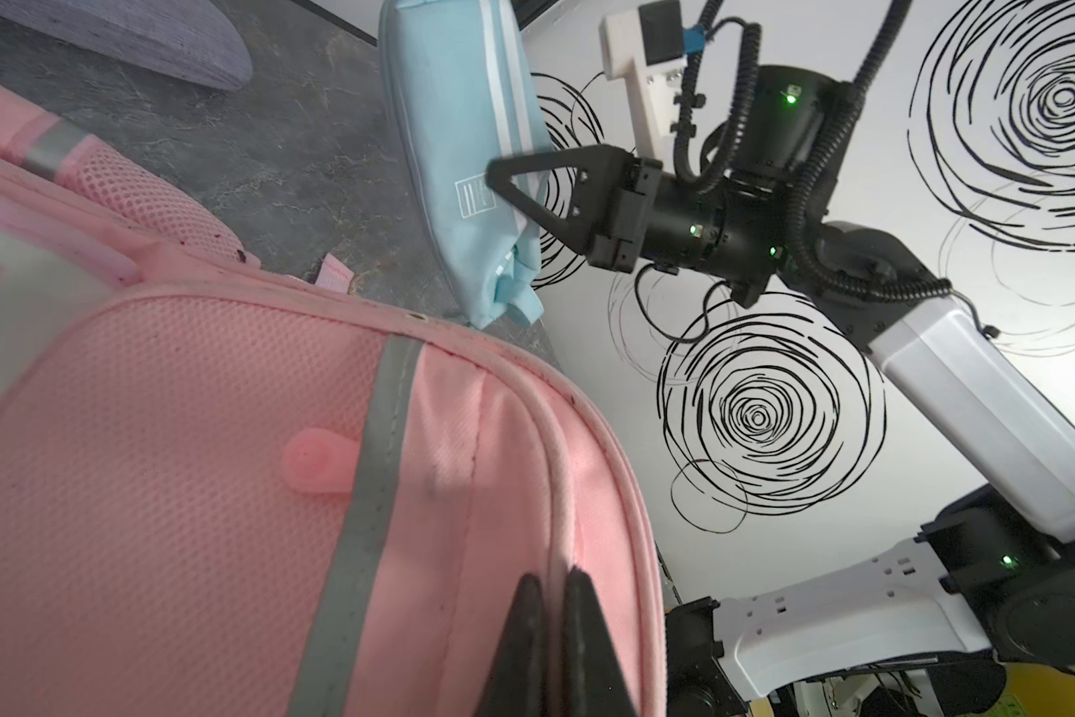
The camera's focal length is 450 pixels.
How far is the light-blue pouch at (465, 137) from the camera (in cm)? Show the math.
Physical size ≈ 9.4 cm
Opposite edges: (404, 155), (542, 116)
Size in pixels = sqrt((542 - 404)^2 + (155 - 116)^2) = 143 px
Depth = focal length * physical size / size in pixels = 450 * 9.4 / 143 = 29.6 cm
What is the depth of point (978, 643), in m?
0.308
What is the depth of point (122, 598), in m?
0.113
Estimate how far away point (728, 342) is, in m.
0.678
